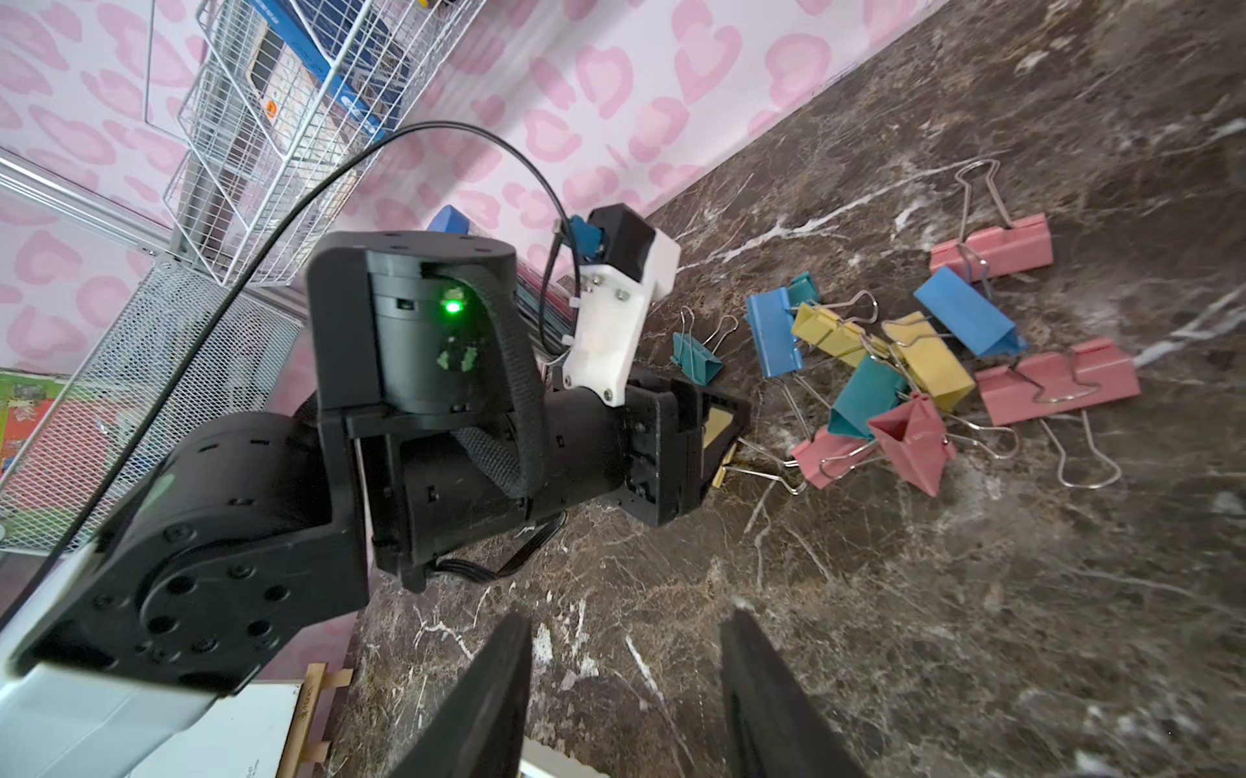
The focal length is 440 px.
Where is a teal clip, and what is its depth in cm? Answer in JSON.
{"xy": [867, 398], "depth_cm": 24.7}
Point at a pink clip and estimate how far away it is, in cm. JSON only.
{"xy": [1058, 382], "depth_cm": 20.0}
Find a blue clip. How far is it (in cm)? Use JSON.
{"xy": [949, 298], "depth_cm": 23.7}
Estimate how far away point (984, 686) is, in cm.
19.1
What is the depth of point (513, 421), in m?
0.175
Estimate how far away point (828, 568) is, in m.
0.251
